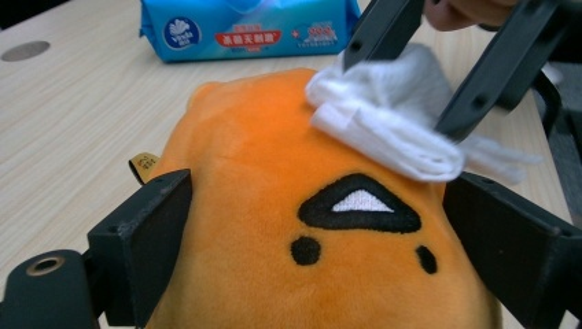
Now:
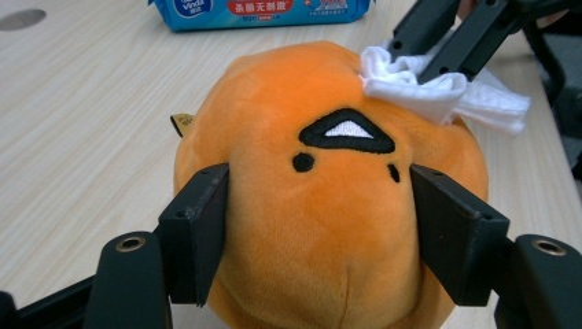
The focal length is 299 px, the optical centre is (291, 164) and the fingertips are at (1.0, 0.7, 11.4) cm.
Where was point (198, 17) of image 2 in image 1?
[187, 48]
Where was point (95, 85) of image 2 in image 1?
[79, 115]
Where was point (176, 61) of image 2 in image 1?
[162, 91]
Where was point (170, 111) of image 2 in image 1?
[147, 143]
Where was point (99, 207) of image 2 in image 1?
[56, 243]
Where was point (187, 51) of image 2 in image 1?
[174, 81]
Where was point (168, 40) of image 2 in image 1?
[158, 71]
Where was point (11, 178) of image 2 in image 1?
out of view
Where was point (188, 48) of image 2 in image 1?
[176, 79]
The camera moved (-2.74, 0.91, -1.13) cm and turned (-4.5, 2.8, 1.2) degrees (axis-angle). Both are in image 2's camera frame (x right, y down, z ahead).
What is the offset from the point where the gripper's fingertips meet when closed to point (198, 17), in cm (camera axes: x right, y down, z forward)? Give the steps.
Match in image 1: (187, 48)
Lens distortion: small
With the camera's turn undone = (187, 48) rotated by (4.5, -2.8, -1.2) degrees = (164, 20)
Shift in x = 164 - 198 = -34 px
Pixels from centre = 164 - 291 = -127 px
Depth = (focal length * move right - pixels from centre * move ahead) / shift = (299 * (-2.74) - (-127) * (-1.13)) / (-34) = (-819.26 - 143.51) / (-34) = -962.77 / (-34) = 28.3 cm
Right of the camera ~ -8.9 cm
Down from the camera ~ -14.1 cm
Offset = (right, down, depth) - fingertips = (-8.9, -14.1, 28.3) - (1.0, 0.7, 11.4) = (-9.9, -14.8, 16.9) cm
Would closing now pinch that exact spot? no
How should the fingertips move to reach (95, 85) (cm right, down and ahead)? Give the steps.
Match in image 1: (79, 115)
Lens distortion: small
With the camera's turn undone = (79, 115) rotated by (4.5, -2.8, -1.2) degrees = (51, 93)
Shift in x = 51 - 95 = -44 px
Pixels from centre = 51 - 291 = -240 px
Depth = (focal length * move right - pixels from centre * move ahead) / shift = (299 * (-2.74) - (-240) * (-1.13)) / (-44) = (-819.26 - 271.2) / (-44) = -1090.46 / (-44) = 24.8 cm
Right of the camera ~ -16.4 cm
Down from the camera ~ -6.6 cm
Offset = (right, down, depth) - fingertips = (-16.4, -6.6, 24.8) - (1.0, 0.7, 11.4) = (-17.4, -7.3, 13.4) cm
Would closing now pinch that exact spot? no
